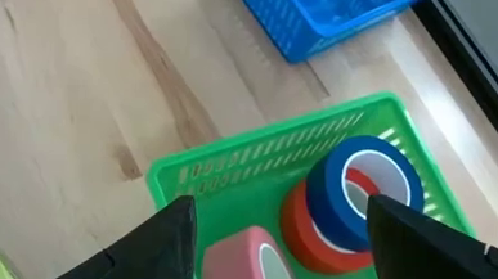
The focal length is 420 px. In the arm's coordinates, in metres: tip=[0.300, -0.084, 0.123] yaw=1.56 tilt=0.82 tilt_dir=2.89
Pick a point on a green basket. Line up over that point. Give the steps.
Green basket: pixel (229, 162)
Where the gripper would land: (230, 265)
Offset right in the image ≈ 0.000 m
Offset up in the image ≈ 0.054 m
Image right, in the arm's axes = (cos(yaw), sin(yaw)) = (cos(1.56), sin(1.56)) = (0.011, 1.000)
Image up, in the arm's axes = (-sin(yaw), cos(yaw)) = (-1.000, 0.011)
Move = offset right × image right + offset up × image up = 0.000 × (0.011, 1.000) + 0.054 × (-1.000, 0.011) = (-0.054, 0.001) m
New position = tip + move = (0.300, -0.084) + (-0.054, 0.001) = (0.246, -0.083) m
Distance to move = √((-0.054)² + 0.001²) = 0.054 m
Lined up already (within 0.02 m)? 0.054 ≥ 0.02, so no
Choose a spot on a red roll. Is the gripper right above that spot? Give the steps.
Red roll: pixel (307, 233)
Where the gripper would land: (230, 265)
Offset right in the image ≈ 0.048 m
Offset up in the image ≈ 0.024 m
Image right, in the arm's axes = (cos(yaw), sin(yaw)) = (cos(1.56), sin(1.56)) = (0.011, 1.000)
Image up, in the arm's axes = (-sin(yaw), cos(yaw)) = (-1.000, 0.011)
Move = offset right × image right + offset up × image up = 0.048 × (0.011, 1.000) + 0.024 × (-1.000, 0.011) = (-0.023, 0.048) m
New position = tip + move = (0.300, -0.084) + (-0.023, 0.048) = (0.277, -0.036) m
Distance to move = √((-0.023)² + 0.048²) = 0.053 m
Lined up (within 0.02 m)? 0.053 ≥ 0.02, so no
